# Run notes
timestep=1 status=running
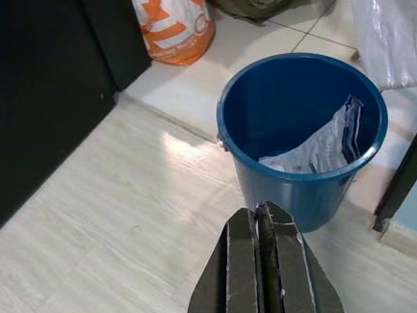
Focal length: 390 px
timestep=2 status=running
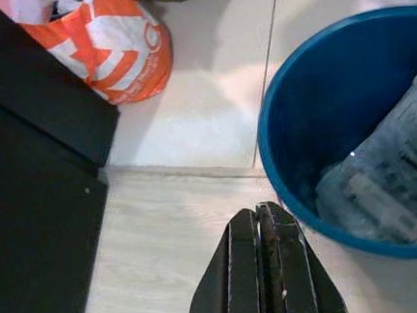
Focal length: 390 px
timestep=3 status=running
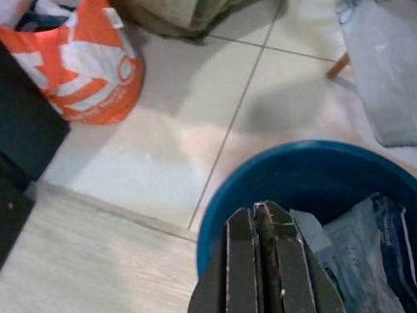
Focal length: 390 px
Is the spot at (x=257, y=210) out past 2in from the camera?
Yes.
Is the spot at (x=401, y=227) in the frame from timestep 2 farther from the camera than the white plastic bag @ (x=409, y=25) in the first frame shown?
No.
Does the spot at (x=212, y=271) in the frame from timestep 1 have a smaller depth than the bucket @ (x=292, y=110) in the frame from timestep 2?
Yes.
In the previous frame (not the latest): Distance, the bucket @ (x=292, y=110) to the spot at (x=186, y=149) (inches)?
14.4in.
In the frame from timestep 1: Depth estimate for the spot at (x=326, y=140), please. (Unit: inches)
31.5in.
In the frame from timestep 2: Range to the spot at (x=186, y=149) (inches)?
32.7in.
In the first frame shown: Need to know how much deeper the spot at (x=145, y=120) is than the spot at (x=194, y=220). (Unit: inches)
7.5in.
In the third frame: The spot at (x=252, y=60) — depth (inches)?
37.1in.
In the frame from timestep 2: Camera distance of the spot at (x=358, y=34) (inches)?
18.6in.
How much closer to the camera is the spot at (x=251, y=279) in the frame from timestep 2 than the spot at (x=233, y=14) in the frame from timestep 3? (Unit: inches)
37.5in.
